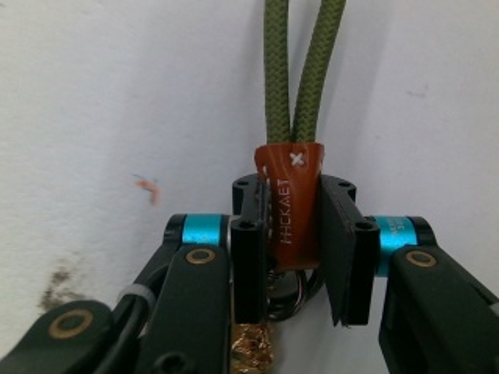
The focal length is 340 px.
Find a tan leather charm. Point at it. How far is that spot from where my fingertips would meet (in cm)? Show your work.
Where the fingertips would meet: at (287, 209), depth ~ 11.4 cm
Tan leather charm: at (289, 161), depth ~ 8.7 cm
Ahead = object depth - fingertip depth = 8.7 - 11.4 = -2.7 cm
Right of the fingertips ~ -0.2 cm
Down from the fingertips ~ -1.4 cm
Distance = sqrt(ahead**2 + right**2 + down**2) = sqrt((-2.7)**2 + (-0.2)**2 + (-1.4)**2) = 3.0 cm
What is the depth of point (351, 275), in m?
0.07
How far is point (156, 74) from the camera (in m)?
0.13
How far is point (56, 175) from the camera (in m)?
0.13
